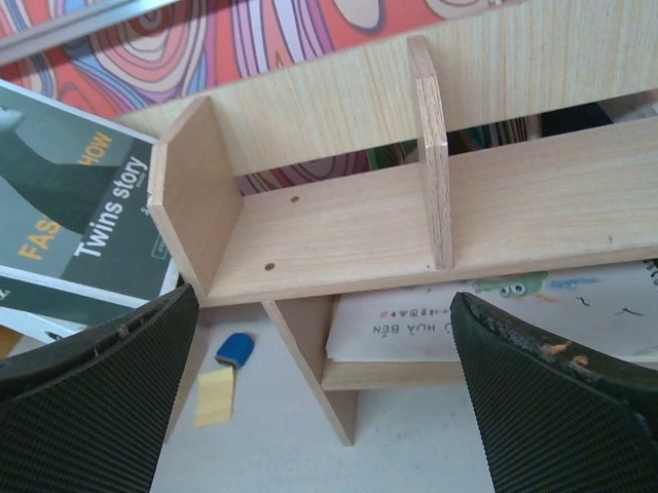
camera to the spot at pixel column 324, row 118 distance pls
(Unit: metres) 0.348 m
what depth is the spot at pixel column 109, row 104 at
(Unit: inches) 26.8 in
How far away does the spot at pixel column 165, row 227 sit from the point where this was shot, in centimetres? 27.2 cm
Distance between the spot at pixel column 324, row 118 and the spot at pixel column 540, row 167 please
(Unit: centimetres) 17.8 cm
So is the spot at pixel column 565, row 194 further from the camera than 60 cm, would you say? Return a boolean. False
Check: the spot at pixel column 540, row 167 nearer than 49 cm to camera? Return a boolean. True
